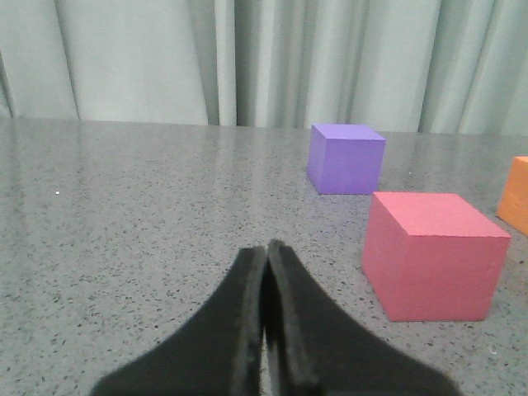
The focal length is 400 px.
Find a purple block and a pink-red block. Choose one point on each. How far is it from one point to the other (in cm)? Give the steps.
Purple block: at (345, 158), depth ≈ 40.0 cm
Pink-red block: at (435, 253), depth ≈ 22.5 cm
Difference across the image ≈ 6.3 cm
Depth difference = 40.0 − 22.5 = 17.5 cm
Distance = √(difference across the image² + depth difference²) = √(6.3² + 17.5²) = 18.6 cm
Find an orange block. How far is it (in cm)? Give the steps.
Pixel: (512, 210)
Edge pixels: (512, 162), (512, 225)
Apparent size = 225 − 162 = 63 px
True size ≈ 5.8 cm
Depth = focal length × true size ÷ apparent size = 400 × 5.8 ÷ 63 = 36.8 cm
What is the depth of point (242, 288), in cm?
9.2
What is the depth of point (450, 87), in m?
0.66
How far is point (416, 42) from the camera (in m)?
0.63
